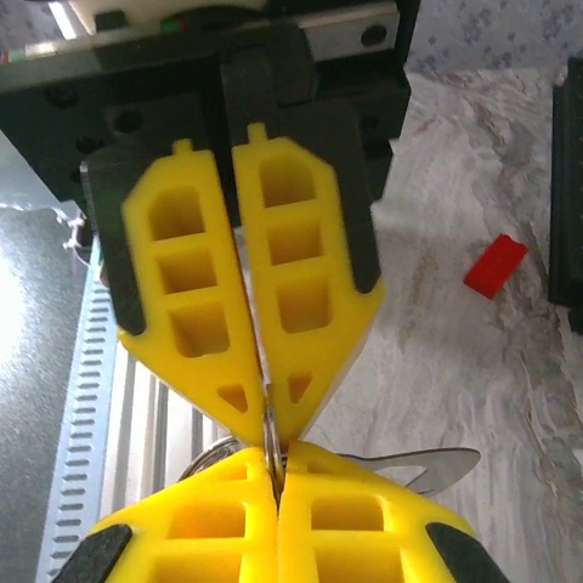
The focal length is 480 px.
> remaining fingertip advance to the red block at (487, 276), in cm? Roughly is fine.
34 cm more.
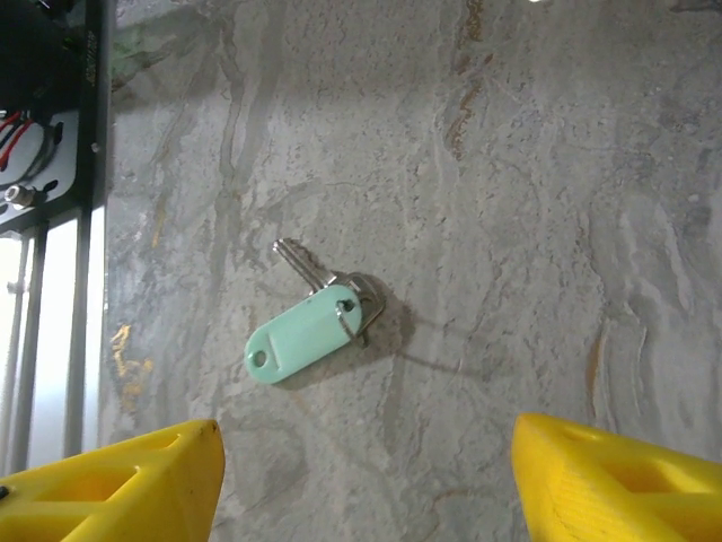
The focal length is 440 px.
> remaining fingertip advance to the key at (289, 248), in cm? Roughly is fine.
9 cm more.
